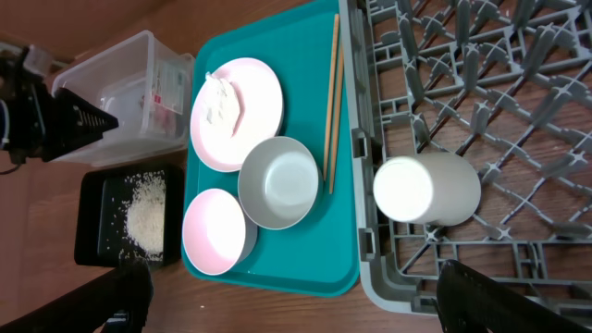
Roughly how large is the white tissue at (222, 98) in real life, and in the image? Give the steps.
Actual size: about 8.9 cm
Edge pixels: (221, 133), (223, 78)
Size in the image = sqrt((223 - 221)^2 + (133 - 78)^2) = 55 px
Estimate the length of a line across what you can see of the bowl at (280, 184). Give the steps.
Actual size: about 11.4 cm
Edge pixels: (249, 154), (307, 212)
Size in the image = sqrt((307 - 249)^2 + (212 - 154)^2) = 82 px
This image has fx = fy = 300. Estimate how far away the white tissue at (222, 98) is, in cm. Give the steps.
Distance from the camera = focal length * actual size / size in the image = 300 * 8.9 / 55 = 48.5 cm
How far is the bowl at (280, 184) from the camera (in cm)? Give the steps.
Distance from the camera = focal length * actual size / size in the image = 300 * 11.4 / 82 = 41.7 cm
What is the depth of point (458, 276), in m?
0.084
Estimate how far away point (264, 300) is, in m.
0.426
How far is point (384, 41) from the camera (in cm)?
37.7
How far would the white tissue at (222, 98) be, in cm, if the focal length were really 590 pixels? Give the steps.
Distance from the camera = focal length * actual size / size in the image = 590 * 8.9 / 55 = 95.5 cm
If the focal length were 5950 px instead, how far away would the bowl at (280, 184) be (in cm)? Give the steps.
Distance from the camera = focal length * actual size / size in the image = 5950 * 11.4 / 82 = 827.2 cm
